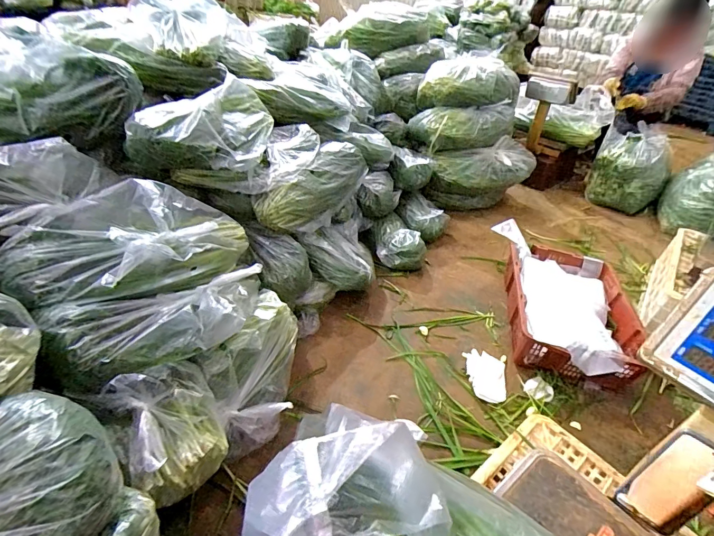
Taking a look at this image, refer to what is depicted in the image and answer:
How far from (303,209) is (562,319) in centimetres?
75.7

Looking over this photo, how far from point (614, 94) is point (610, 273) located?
1102 mm

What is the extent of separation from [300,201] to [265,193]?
10.0 centimetres

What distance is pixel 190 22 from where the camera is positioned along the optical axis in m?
1.191

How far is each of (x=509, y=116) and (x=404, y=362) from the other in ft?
3.960

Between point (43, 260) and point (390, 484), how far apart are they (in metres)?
0.700

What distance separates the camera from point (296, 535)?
22.2cm

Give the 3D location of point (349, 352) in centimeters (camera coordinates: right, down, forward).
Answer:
(-1.9, 22.7, 102.0)

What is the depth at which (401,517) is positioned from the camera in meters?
0.244

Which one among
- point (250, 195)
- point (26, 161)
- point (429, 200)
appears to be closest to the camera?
point (26, 161)

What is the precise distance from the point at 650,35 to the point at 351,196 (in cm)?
175.7

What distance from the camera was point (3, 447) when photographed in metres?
0.399

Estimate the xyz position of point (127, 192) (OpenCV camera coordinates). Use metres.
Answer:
(-0.465, -0.154, 0.768)

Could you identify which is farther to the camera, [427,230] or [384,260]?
[427,230]

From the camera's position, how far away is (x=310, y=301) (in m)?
1.094

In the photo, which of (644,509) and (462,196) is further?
(462,196)

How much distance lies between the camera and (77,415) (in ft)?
1.491

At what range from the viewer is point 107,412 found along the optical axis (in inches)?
23.80

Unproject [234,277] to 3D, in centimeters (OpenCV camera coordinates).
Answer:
(-26.7, 2.0, 82.9)

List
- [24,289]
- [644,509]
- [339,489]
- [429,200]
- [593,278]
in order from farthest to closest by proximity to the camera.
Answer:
[429,200] > [593,278] > [24,289] > [644,509] > [339,489]

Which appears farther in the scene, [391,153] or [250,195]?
[391,153]

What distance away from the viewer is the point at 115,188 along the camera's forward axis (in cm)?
73.8

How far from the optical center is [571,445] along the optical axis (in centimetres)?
68.3
